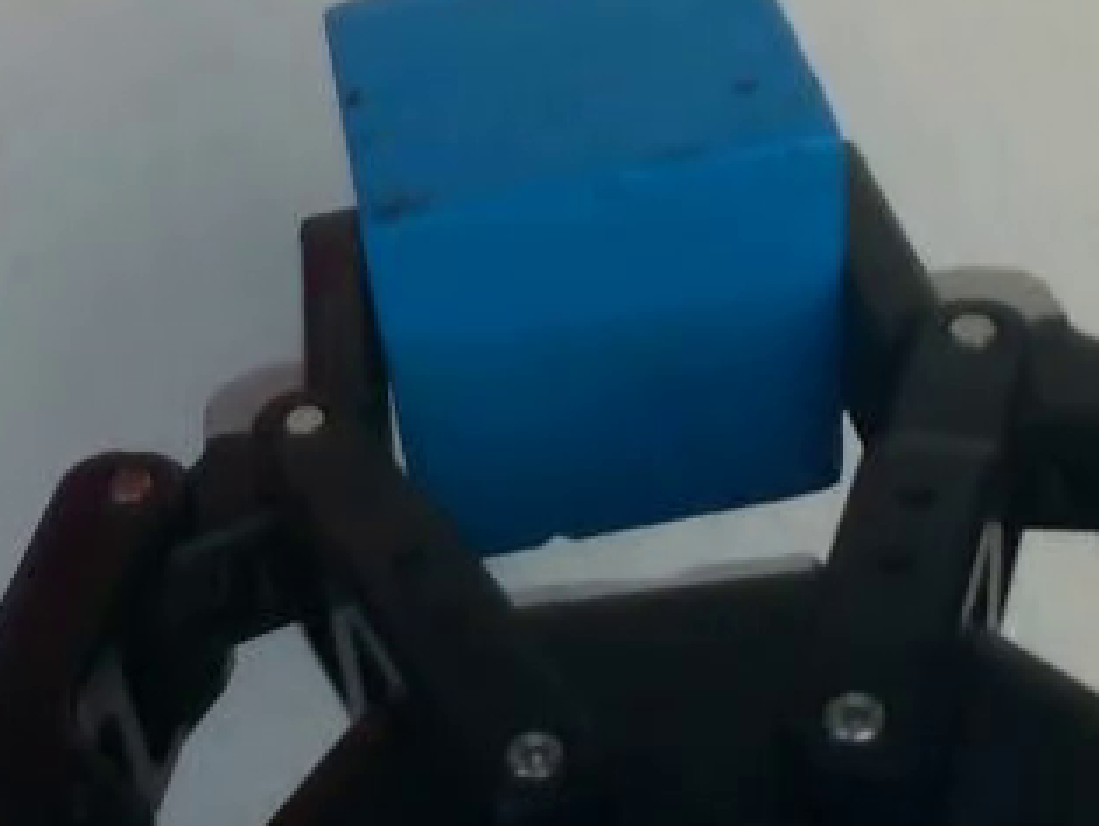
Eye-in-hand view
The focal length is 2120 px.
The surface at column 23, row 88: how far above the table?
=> Its height is 0.0 centimeters.
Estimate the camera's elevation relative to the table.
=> The camera is at 40.4 centimeters.
